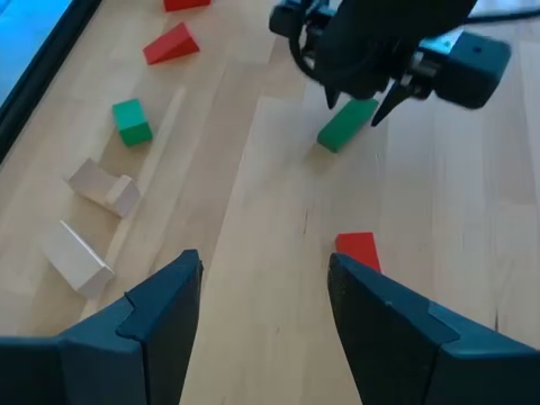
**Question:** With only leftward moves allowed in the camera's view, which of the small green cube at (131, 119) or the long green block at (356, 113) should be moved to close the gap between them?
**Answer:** The long green block.

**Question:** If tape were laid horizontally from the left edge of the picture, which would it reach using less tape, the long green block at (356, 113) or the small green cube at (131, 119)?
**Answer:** The small green cube.

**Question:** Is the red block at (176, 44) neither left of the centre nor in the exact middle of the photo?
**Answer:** No.

